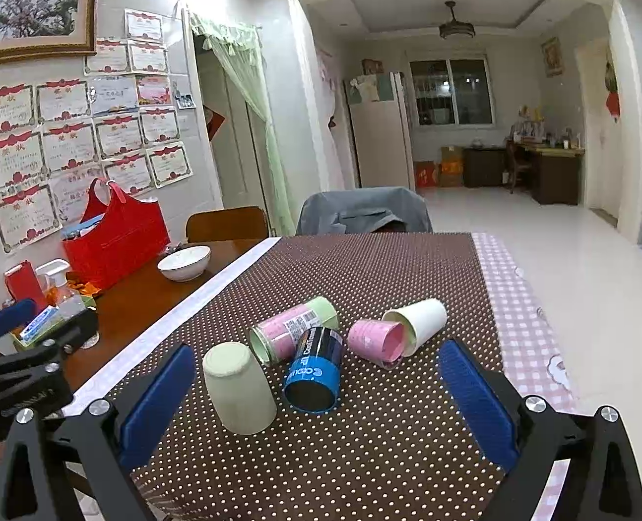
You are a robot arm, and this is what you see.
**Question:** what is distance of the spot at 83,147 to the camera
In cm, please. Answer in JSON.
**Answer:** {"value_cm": 90.2}

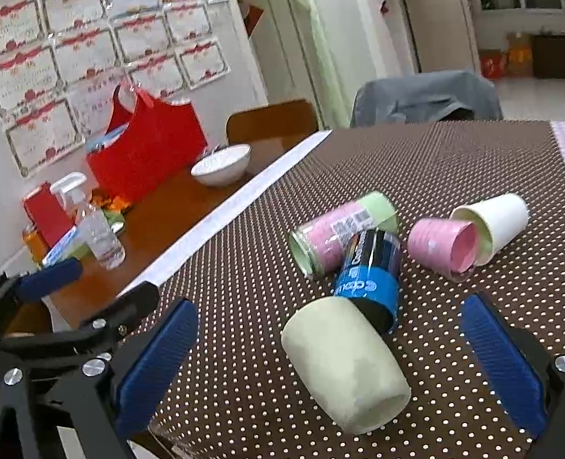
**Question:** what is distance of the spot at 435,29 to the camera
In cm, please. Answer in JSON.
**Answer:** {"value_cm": 297.2}

